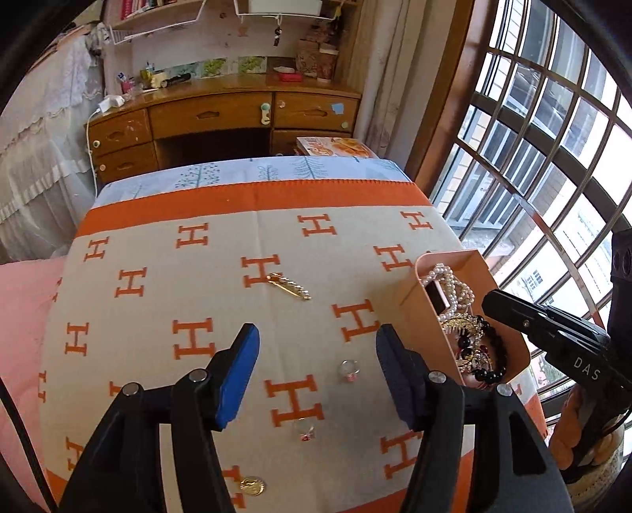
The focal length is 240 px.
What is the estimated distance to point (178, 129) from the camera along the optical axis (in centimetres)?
72.4

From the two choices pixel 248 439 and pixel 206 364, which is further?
pixel 206 364

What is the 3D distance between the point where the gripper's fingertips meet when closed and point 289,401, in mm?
108

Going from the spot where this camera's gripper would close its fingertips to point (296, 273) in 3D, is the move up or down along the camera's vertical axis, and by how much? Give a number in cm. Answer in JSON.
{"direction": "up", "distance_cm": 2.8}

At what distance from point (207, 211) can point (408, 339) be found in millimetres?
320

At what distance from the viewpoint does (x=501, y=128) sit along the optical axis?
0.485 meters

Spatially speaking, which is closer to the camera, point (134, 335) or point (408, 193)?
point (134, 335)

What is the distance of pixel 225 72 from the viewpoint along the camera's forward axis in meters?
0.939

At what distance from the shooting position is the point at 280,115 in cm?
79.3

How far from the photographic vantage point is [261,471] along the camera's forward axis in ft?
0.489

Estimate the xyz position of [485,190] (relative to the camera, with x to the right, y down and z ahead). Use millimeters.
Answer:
(962, -434, 1067)

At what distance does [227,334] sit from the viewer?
22.5 cm

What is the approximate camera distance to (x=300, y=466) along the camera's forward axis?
0.513 feet

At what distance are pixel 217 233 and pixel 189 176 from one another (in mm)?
179

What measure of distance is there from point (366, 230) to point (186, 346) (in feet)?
0.908

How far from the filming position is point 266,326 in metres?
0.237

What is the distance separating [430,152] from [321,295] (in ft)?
2.463

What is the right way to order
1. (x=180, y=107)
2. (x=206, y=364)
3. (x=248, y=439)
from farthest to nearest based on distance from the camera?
(x=180, y=107) > (x=206, y=364) > (x=248, y=439)

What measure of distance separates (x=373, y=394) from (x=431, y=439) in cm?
17.5

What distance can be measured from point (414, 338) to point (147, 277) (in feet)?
1.063

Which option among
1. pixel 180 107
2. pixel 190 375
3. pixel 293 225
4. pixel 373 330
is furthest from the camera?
pixel 180 107

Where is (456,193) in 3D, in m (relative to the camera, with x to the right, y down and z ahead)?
(0.506, -0.265, 0.728)

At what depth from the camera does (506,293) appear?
13.7cm

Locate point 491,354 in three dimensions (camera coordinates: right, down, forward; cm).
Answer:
(22.6, 11.0, 23.4)

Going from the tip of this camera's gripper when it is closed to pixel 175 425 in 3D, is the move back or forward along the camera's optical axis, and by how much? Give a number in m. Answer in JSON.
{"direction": "back", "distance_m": 0.080}

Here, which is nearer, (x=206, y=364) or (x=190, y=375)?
(x=190, y=375)

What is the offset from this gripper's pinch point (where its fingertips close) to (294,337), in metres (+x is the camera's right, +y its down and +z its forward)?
(-0.020, 0.034, 0.103)
